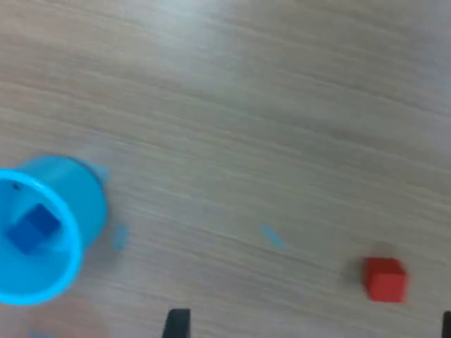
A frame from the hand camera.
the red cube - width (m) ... 0.033
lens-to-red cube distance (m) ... 0.328
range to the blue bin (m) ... 0.287
